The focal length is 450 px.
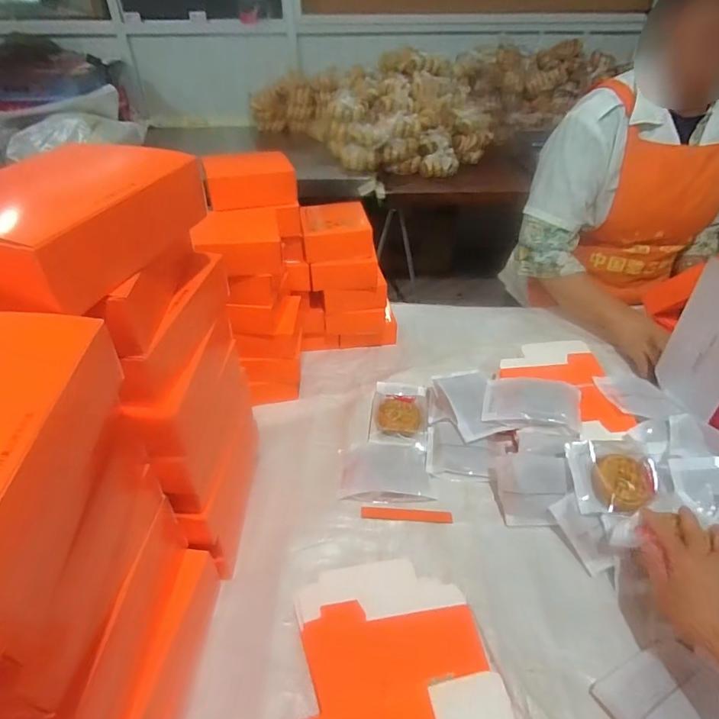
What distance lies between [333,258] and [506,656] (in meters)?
0.597

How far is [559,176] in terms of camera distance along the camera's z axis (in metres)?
0.906

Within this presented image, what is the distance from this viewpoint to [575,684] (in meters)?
0.455

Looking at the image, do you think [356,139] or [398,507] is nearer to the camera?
[398,507]

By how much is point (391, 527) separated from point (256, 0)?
241.8 cm

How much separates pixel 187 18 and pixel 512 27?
5.066 feet

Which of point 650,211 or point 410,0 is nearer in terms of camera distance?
point 650,211

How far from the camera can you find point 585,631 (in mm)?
495

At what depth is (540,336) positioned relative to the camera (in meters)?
0.897

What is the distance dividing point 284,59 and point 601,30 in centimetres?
148.6

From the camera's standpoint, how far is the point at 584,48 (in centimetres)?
212.8

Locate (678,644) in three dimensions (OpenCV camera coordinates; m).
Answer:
(0.330, 0.295, 0.468)

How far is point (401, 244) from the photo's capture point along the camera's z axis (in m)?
1.963

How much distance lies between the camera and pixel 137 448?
352 millimetres

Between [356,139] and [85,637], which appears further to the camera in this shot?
[356,139]

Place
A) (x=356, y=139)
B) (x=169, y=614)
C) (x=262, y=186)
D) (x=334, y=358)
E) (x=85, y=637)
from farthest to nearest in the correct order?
(x=356, y=139) → (x=334, y=358) → (x=262, y=186) → (x=169, y=614) → (x=85, y=637)

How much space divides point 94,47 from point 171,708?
2.784m

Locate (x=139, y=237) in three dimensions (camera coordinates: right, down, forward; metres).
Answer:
(-0.153, -0.084, 0.314)

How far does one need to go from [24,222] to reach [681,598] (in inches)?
25.91

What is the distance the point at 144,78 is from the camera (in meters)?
2.295

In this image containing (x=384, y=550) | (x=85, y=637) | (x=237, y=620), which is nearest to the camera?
(x=85, y=637)

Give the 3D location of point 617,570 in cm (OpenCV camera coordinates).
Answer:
(30.1, 24.6, 52.6)

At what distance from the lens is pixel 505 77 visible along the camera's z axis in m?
2.039
